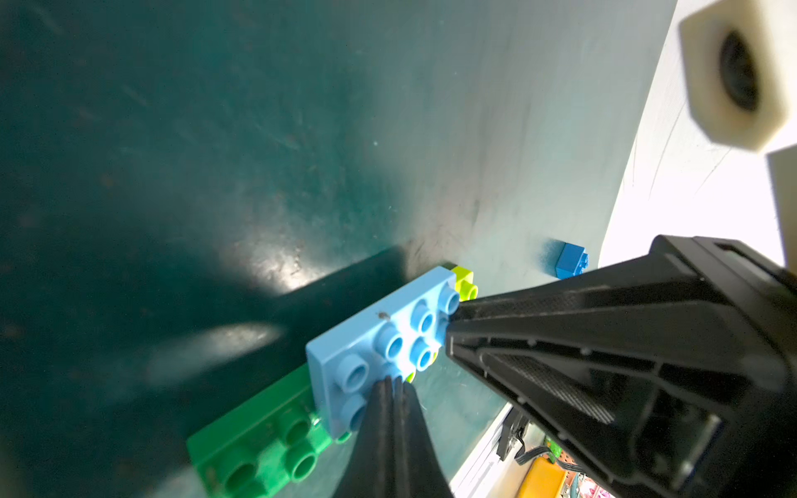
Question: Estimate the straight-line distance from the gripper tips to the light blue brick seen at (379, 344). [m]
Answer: Around 0.022 metres, I'd say.

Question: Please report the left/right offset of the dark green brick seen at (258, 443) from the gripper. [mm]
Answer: Maybe 37 millimetres to the left.

